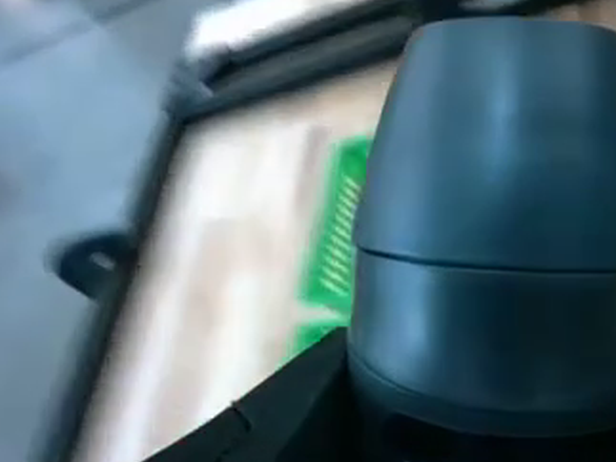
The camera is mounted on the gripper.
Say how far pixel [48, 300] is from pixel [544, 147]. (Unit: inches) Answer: 96.3 inches
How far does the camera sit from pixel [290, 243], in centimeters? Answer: 44.6 centimeters
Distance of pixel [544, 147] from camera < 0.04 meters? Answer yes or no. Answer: No
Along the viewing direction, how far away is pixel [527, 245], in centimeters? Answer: 6.8 centimeters
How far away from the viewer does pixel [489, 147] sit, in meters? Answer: 0.071 meters
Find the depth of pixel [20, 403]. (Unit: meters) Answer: 2.106 meters
